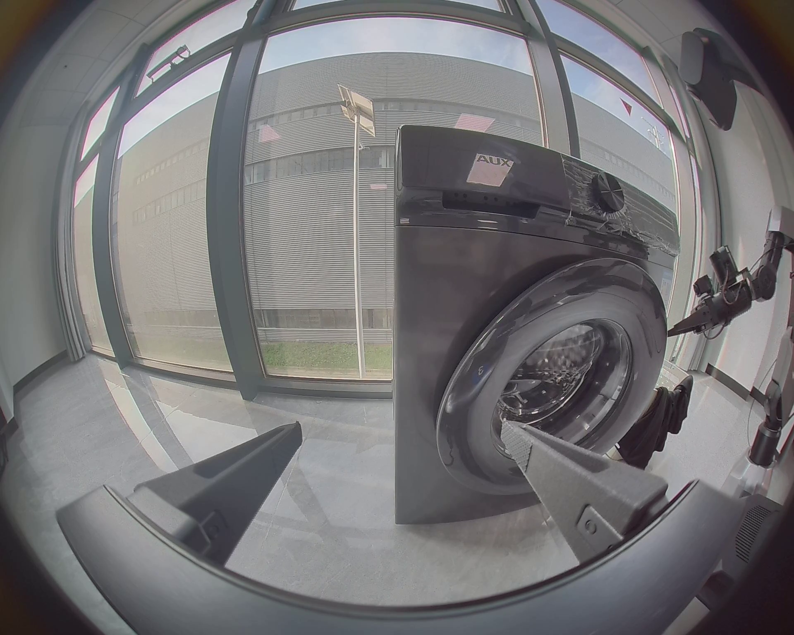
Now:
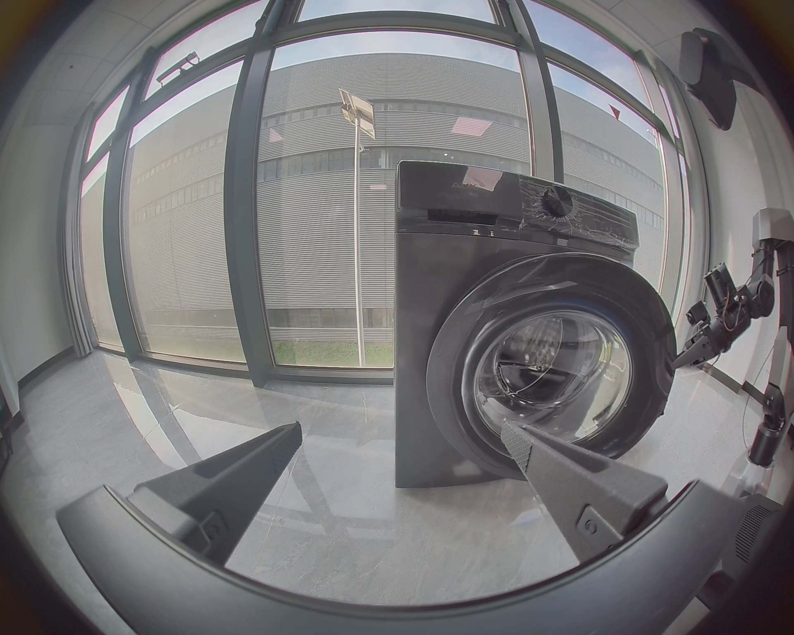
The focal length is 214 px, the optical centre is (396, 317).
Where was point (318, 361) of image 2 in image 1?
[311, 371]
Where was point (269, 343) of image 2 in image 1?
[257, 349]
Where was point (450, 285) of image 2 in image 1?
[472, 301]
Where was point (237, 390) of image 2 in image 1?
[226, 403]
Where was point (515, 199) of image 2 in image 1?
[557, 183]
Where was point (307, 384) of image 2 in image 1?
[299, 397]
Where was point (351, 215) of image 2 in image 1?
[350, 215]
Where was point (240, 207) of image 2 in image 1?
[225, 204]
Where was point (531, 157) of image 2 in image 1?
hidden
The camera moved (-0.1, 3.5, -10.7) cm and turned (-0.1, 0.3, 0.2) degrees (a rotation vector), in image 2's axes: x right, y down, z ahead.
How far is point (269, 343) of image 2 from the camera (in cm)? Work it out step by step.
Same point in image 1: (257, 349)
Lens distortion: too large to triangulate
Estimated depth ≈ 108.6 cm
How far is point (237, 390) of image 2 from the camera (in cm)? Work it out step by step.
Same point in image 1: (226, 403)
Lens distortion: too large to triangulate
Estimated depth ≈ 96.8 cm
